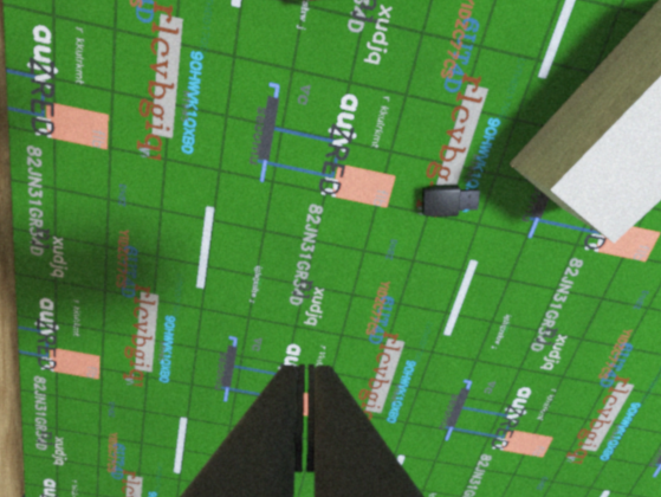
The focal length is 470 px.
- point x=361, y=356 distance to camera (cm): 33.2
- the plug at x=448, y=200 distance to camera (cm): 27.7
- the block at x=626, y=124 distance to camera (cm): 21.5
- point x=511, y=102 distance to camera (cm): 26.5
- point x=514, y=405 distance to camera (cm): 34.9
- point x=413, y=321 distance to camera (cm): 32.0
